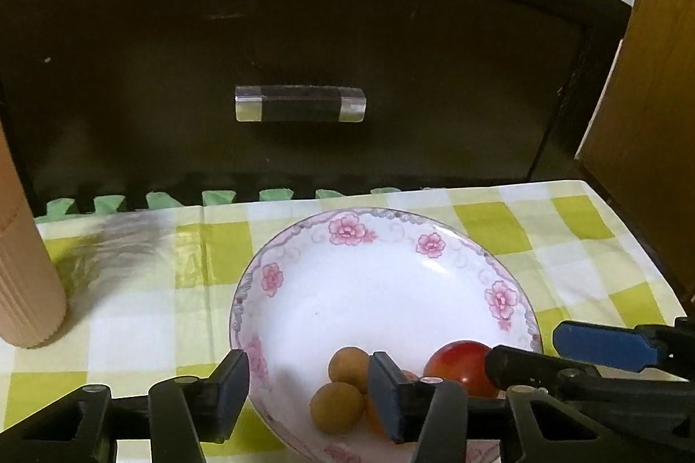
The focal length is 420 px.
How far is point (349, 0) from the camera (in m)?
0.234
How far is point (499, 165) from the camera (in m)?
0.348
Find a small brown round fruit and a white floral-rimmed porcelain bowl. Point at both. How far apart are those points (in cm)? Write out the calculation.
Small brown round fruit: at (335, 408), depth ≈ 19.5 cm
White floral-rimmed porcelain bowl: at (398, 283), depth ≈ 27.6 cm
Difference across the image ≈ 7.3 cm
Depth difference = 27.6 - 19.5 = 8.1 cm
Straight-line distance = √(difference across the image² + depth difference²) = √(7.3² + 8.1²) = 10.9 cm
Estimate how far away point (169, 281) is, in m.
0.270
